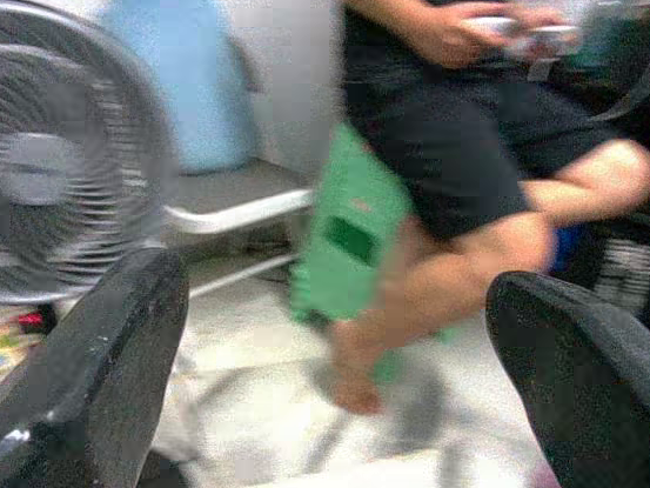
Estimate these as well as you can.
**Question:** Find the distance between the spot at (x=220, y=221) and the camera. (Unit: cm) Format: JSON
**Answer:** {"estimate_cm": 101.3}

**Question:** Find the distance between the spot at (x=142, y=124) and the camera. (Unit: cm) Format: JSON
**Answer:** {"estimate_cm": 51.2}

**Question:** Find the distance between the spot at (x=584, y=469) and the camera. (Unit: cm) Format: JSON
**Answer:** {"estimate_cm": 7.2}

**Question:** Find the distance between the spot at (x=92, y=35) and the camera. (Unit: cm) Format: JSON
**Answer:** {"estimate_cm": 43.4}

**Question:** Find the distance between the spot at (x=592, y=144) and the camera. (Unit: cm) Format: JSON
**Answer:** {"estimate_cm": 89.3}

